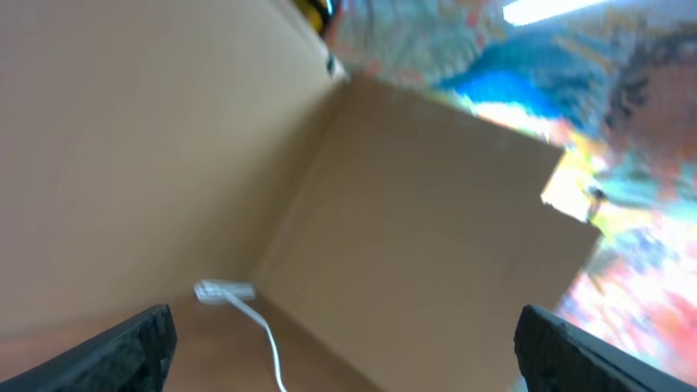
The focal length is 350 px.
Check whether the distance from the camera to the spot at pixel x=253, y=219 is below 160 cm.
Yes.
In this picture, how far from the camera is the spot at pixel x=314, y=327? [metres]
The depth is 1.065 m.
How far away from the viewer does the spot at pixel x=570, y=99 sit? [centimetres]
It's about 209.7 cm away.
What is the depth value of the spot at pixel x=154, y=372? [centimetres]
Around 8.5 cm.
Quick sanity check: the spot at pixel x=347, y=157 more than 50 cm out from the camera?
Yes.
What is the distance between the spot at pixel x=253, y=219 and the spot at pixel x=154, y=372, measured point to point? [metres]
About 0.985 m apart.
